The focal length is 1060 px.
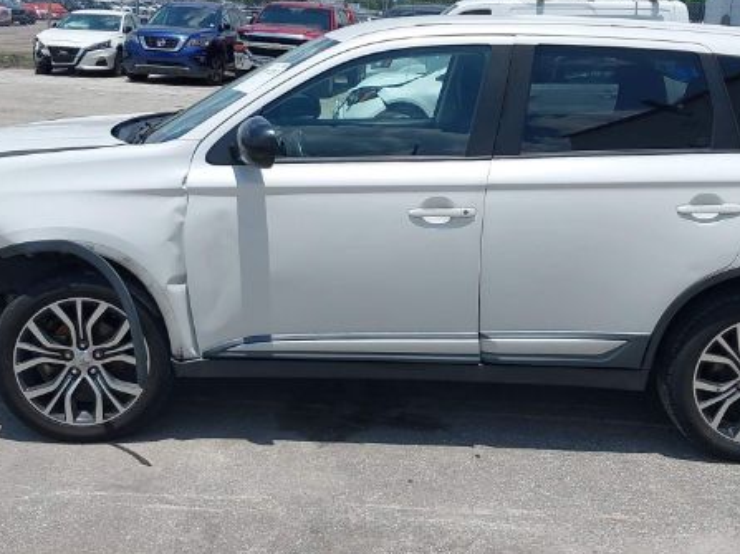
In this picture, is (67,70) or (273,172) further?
(67,70)

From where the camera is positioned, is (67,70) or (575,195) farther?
(67,70)

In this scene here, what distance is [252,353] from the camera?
174 inches

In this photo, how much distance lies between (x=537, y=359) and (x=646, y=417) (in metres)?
0.88

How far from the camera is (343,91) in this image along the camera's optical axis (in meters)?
4.47

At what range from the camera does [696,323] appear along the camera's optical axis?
4.38m

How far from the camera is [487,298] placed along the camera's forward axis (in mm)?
4335

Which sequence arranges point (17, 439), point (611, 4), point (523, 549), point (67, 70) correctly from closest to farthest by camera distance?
point (523, 549) → point (17, 439) → point (611, 4) → point (67, 70)

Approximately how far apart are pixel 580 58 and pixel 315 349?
1.64 m

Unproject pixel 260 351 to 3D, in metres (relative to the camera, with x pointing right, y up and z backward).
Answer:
(-0.45, -0.31, -4.42)

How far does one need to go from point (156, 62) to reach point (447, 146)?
1891cm

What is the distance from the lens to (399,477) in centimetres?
432

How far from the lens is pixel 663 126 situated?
4.34 m

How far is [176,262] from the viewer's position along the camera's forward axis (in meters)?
4.31

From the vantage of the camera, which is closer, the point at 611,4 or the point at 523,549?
the point at 523,549

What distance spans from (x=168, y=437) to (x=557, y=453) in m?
1.68

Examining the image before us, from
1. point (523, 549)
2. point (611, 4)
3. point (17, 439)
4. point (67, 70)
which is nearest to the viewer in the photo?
point (523, 549)

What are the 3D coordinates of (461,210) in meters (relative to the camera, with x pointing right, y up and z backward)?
(0.37, 0.27, -4.24)

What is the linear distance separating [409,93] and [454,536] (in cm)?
191

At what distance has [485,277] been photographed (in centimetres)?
430

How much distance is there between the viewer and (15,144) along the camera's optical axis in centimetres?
478

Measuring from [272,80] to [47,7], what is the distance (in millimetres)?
30448

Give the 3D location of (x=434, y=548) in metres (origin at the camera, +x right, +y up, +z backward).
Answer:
(0.23, -0.95, -3.78)
